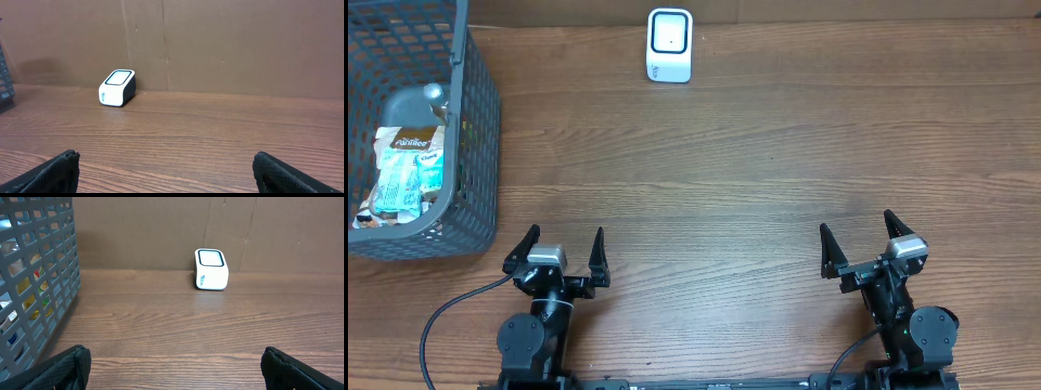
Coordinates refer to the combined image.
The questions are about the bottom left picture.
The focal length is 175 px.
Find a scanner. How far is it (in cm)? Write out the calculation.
Position in the image: (211, 269)
Opposite edges: (194, 269), (228, 269)
Apparent size = 228 - 194 = 34 px
Real size ≈ 9.4 cm
Distance = focal length * real size / apparent size = 175 * 9.4 / 34 = 48.4 cm
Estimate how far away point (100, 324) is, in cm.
36.3
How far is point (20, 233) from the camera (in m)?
0.19
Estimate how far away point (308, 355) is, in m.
0.32
